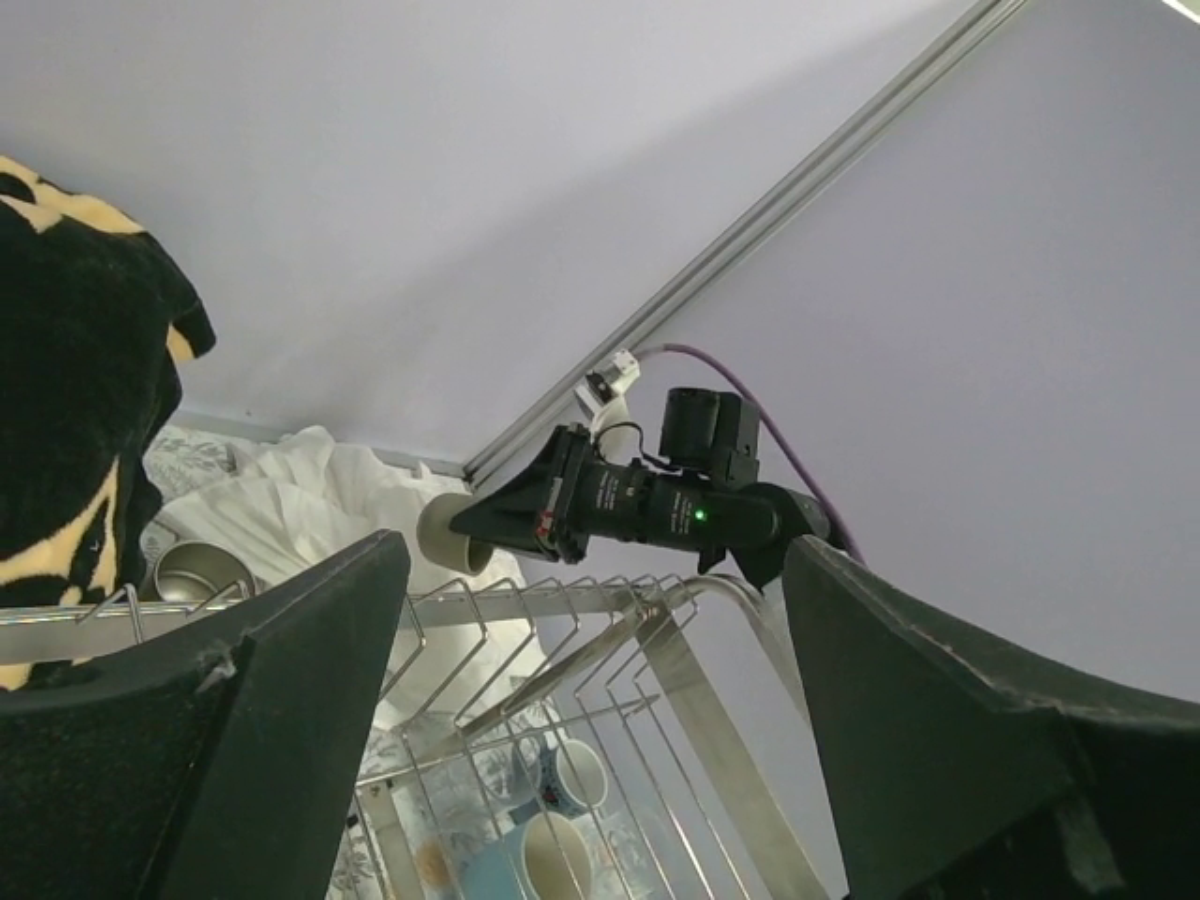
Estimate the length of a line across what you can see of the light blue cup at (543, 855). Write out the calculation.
Actual span: about 10.2 cm
Opposite edges: (477, 855), (589, 855)
Apparent span = 589 - 477 = 112 px
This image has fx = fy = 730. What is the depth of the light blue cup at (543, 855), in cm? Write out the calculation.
Depth = focal length * actual span / apparent span = 730 * 10.2 / 112 = 66.5 cm
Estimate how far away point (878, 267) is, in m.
0.802
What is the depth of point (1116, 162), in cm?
68.0
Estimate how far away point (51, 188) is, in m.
0.490
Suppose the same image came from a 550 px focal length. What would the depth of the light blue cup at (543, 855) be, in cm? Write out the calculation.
Depth = focal length * actual span / apparent span = 550 * 10.2 / 112 = 50.1 cm
